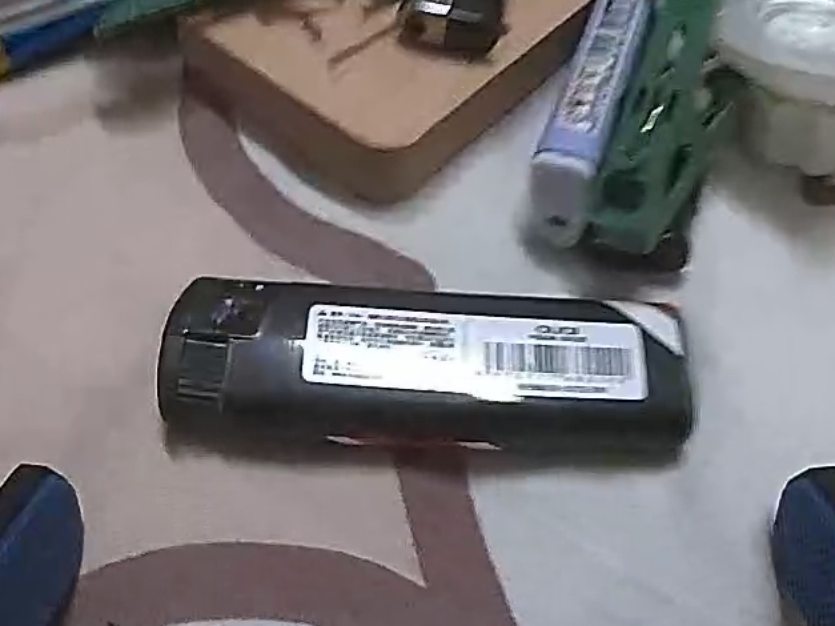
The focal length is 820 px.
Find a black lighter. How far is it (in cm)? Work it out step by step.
Position in the image: (332, 364)
Endpoints: (159, 354), (690, 381)
Size in the image = sqrt((690 - 159)**2 + (381 - 354)**2) = 532 px
Actual size ~ 7.9 cm
Depth = focal length * actual size / size in the image = 820 * 7.9 / 532 = 12.2 cm
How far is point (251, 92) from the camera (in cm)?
15.2
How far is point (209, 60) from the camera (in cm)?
15.6
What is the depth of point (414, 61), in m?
0.150
